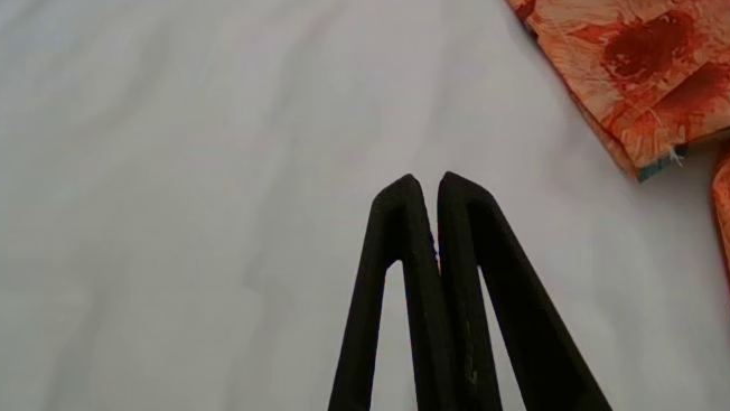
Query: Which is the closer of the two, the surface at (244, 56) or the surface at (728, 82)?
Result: The surface at (728, 82) is closer.
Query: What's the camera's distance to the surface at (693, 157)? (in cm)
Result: Around 30.0 cm.
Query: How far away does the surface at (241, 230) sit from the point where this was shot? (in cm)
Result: I'd estimate 29.1 cm.
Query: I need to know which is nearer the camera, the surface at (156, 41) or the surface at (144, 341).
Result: the surface at (144, 341)
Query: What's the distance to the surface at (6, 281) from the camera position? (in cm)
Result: 28.7 cm.
